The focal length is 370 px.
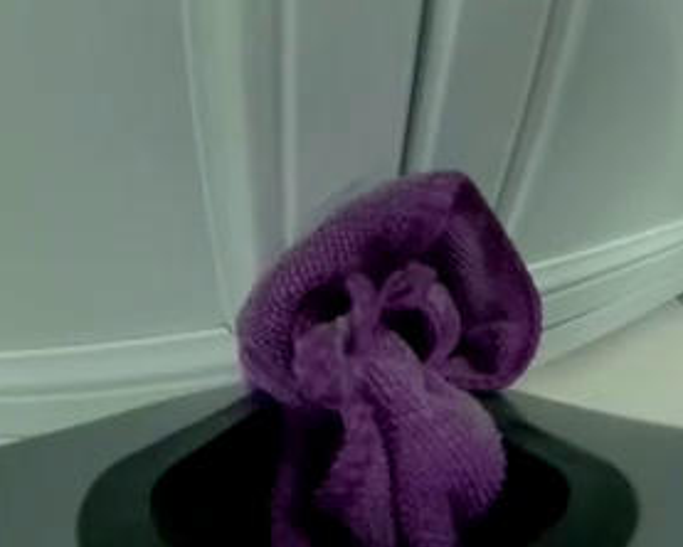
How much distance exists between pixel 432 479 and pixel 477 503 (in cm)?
1.3

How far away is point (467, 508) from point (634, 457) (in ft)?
0.12

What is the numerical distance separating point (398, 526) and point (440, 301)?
0.05m

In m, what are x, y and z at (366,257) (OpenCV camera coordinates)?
(0.006, -0.004, 0.089)

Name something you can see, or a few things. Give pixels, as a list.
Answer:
- bunched purple cloth [385, 343]

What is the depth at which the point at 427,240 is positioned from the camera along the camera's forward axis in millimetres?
93

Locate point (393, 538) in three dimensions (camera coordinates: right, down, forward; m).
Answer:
(0.011, 0.062, 0.079)

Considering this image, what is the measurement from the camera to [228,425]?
84 mm

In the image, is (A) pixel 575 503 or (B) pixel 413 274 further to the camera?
(B) pixel 413 274

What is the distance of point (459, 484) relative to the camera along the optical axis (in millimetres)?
76

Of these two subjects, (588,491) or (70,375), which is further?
(70,375)

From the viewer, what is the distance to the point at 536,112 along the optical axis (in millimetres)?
101

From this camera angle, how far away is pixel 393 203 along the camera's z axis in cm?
8.5

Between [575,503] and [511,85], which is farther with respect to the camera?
[511,85]

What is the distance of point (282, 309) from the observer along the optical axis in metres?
0.09

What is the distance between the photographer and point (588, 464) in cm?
6.1

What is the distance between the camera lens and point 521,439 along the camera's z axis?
7.3cm

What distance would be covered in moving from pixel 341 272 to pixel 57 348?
9.1cm
